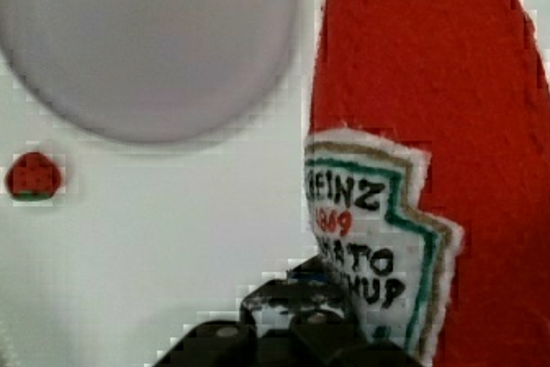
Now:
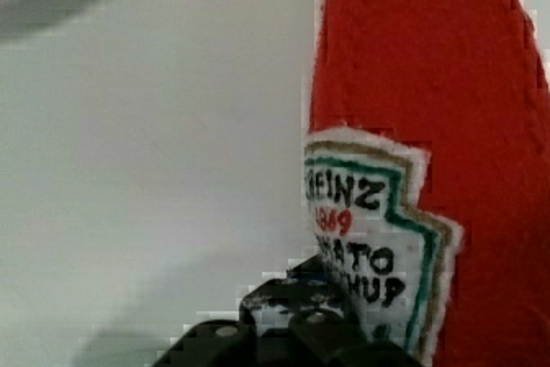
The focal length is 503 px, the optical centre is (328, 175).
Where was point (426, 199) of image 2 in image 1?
moved
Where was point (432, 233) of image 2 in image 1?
moved
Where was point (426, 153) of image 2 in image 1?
moved
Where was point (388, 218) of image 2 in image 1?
moved
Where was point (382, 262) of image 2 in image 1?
moved
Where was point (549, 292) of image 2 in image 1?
moved
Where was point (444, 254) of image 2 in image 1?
moved
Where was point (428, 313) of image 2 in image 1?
moved
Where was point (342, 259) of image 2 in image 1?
moved
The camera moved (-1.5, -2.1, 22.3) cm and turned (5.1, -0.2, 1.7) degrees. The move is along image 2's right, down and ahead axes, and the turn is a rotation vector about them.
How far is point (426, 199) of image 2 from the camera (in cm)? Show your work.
Match in image 1: it moved, so can't triangulate
Depth by eye ≈ 12.5 cm
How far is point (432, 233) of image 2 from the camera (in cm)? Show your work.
Match in image 1: it moved, so can't triangulate
Depth by eye ≈ 12.7 cm
